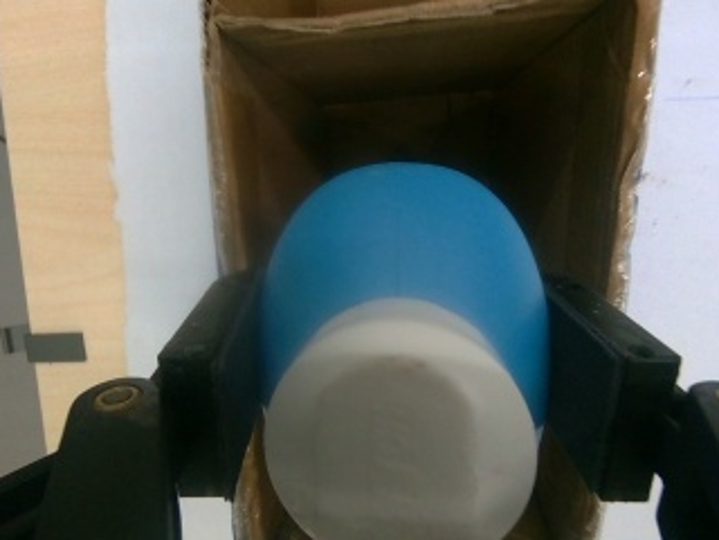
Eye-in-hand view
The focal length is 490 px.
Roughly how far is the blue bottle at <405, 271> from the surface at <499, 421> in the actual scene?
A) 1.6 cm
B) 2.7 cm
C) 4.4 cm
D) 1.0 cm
B
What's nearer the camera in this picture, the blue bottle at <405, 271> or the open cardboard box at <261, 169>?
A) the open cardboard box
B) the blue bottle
B
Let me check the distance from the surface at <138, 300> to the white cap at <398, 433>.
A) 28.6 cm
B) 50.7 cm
A
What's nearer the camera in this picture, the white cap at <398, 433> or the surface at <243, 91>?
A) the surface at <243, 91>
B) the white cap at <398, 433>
B
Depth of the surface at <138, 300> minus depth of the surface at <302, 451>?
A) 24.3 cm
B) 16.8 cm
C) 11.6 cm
A
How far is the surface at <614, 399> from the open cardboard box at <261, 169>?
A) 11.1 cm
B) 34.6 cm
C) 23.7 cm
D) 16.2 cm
A
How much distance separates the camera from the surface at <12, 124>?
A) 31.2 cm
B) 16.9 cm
A
